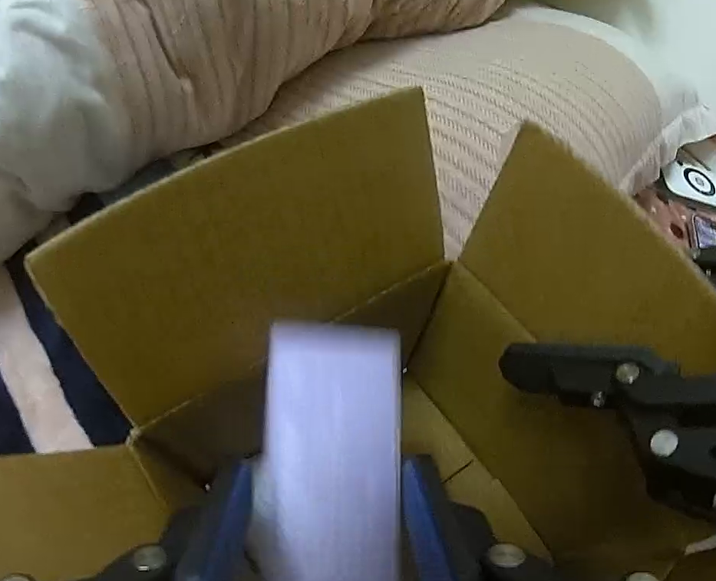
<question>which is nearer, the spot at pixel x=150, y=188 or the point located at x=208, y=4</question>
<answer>The spot at pixel x=150, y=188.</answer>
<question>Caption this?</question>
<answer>Gripper holding a pale block over a cardboard box</answer>
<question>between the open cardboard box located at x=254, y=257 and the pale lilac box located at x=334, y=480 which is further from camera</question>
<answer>The open cardboard box.</answer>
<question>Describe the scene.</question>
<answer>A gripper with dark fingers holds a pale lilac, box-shaped object over an open cardboard box. Another black jointed gripper or mechanism reaches in from the right. Behind the box are beige and white bedding or cushions, with dark and pale striped fabric on the left.</answer>
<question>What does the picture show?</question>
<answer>A gripper holds a blurry pale lilac object above an open cardboard box, with soft beige fabric behind it.</answer>
